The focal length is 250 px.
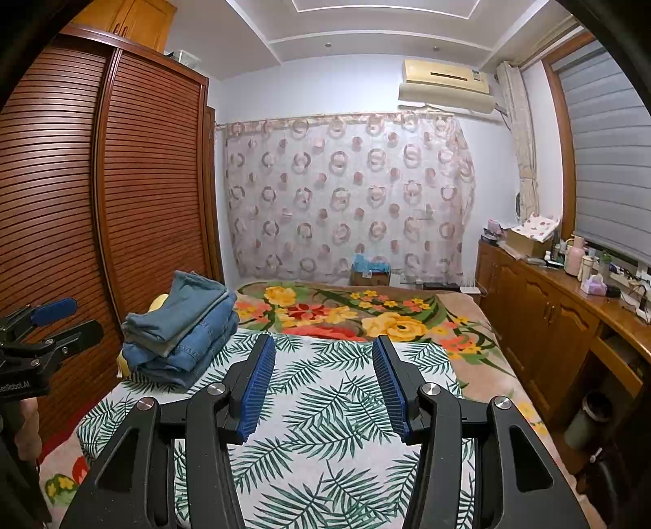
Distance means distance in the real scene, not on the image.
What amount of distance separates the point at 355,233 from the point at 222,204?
1.333m

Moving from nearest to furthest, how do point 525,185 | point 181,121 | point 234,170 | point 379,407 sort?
point 379,407
point 181,121
point 525,185
point 234,170

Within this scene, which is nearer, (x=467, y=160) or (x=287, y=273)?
(x=467, y=160)

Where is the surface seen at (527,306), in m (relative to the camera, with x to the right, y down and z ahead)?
(1.342, 0.161, 1.333)

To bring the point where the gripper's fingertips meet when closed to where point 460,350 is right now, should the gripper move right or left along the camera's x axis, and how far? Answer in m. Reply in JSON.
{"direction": "right", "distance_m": 0.555}

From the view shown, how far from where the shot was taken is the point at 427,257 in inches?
88.10

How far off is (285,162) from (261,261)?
0.984 meters

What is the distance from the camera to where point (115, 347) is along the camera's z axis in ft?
2.556

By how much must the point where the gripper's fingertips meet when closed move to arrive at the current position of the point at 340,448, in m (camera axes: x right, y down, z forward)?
(0.027, 0.206, 0.202)

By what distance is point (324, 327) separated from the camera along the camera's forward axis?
1197 millimetres

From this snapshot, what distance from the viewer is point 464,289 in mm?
2102

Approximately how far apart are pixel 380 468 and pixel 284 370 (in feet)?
0.937

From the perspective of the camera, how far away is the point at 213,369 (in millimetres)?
519

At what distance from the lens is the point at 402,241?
2260 mm

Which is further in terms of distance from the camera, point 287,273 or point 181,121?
point 287,273

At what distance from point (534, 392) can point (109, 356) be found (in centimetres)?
216.2

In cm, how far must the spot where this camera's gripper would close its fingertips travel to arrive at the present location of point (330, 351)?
46.8

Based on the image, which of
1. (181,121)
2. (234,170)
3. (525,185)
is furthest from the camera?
(234,170)

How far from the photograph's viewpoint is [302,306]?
142.6 cm

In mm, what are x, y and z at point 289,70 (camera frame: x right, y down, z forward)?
(-311, -2047, 1948)

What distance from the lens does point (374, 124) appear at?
2002 millimetres

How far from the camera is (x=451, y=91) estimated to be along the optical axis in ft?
5.346

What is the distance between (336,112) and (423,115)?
0.784 m

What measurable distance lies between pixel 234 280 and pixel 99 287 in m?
1.953

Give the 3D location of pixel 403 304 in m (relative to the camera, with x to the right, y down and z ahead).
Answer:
(0.460, 0.132, 1.435)

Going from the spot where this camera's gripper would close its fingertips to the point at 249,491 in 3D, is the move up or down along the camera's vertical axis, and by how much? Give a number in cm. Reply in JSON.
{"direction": "down", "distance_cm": 23.5}

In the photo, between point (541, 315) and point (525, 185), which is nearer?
point (541, 315)
